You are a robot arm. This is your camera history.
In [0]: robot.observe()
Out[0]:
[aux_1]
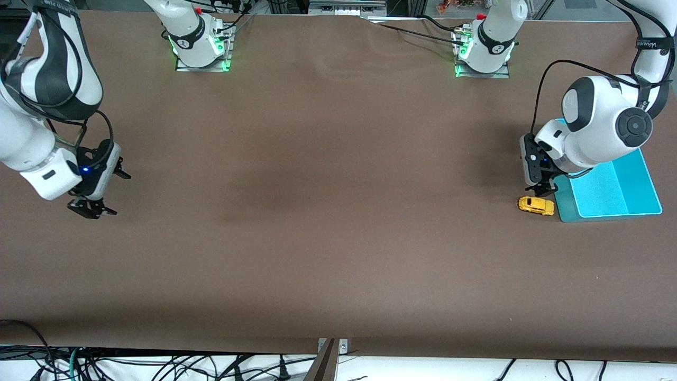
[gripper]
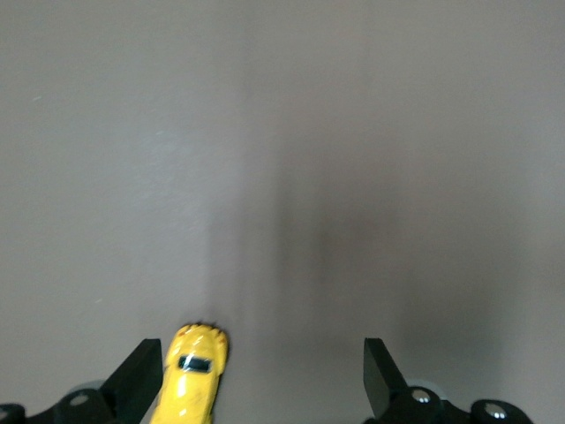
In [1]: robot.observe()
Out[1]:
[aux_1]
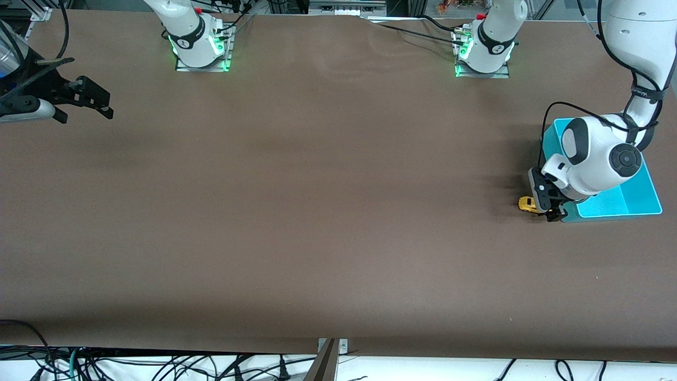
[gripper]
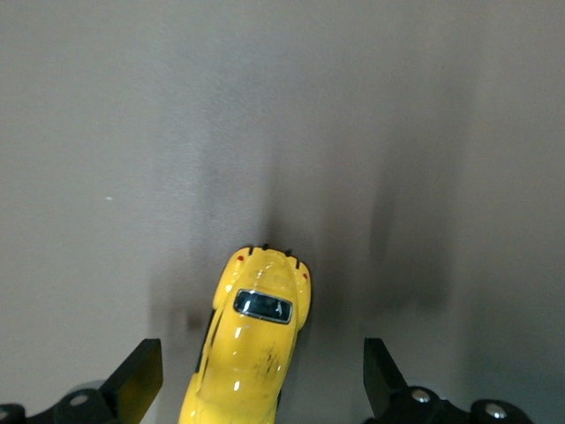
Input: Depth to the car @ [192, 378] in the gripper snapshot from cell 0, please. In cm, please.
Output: ~26.0 centimeters.
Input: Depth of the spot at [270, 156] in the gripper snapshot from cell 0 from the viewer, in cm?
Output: ~29.1 centimeters.
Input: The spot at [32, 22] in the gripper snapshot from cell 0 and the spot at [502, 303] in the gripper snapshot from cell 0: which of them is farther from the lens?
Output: The spot at [502, 303] in the gripper snapshot from cell 0.
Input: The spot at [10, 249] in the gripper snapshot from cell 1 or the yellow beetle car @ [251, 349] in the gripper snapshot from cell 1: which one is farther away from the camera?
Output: The spot at [10, 249] in the gripper snapshot from cell 1.
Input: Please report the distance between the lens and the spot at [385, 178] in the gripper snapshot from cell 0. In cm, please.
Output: ~30.4 centimeters.
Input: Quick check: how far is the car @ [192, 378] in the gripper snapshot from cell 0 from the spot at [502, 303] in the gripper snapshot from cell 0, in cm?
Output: ~29.0 centimeters.
